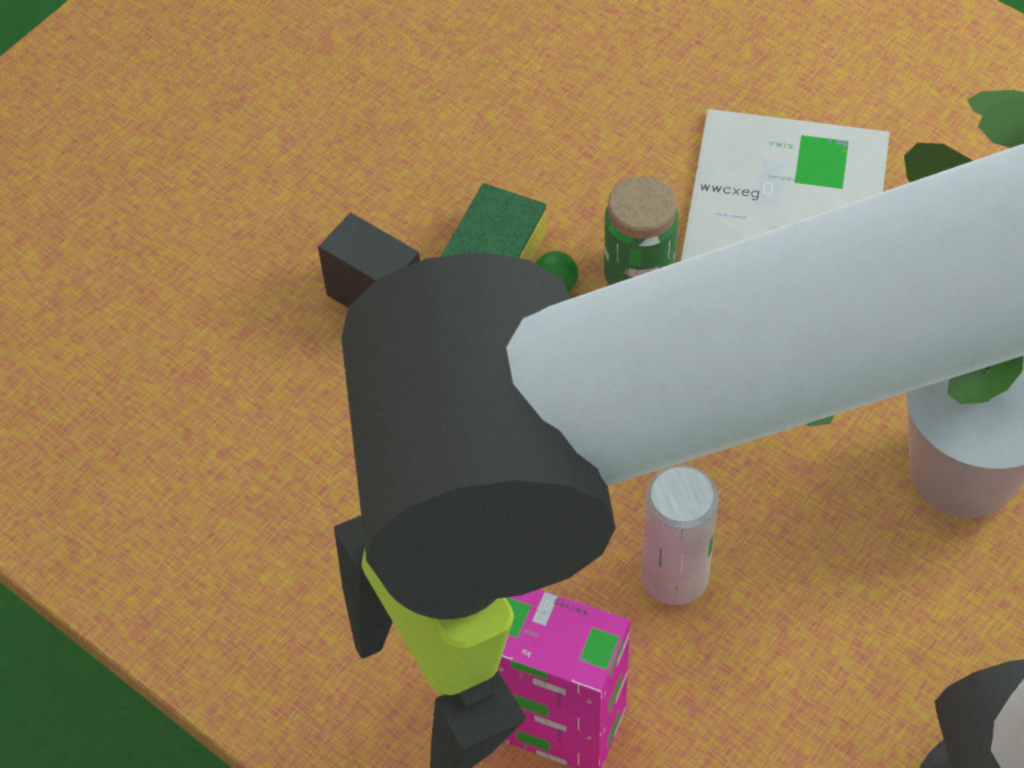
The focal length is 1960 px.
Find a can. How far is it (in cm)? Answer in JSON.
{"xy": [678, 534], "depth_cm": 142.3}
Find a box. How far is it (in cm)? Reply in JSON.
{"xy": [566, 677], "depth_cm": 132.8}
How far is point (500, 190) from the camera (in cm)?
169.9
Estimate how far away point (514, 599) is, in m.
1.361
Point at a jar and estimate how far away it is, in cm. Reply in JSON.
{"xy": [639, 228], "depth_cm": 159.6}
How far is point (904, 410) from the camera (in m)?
1.615
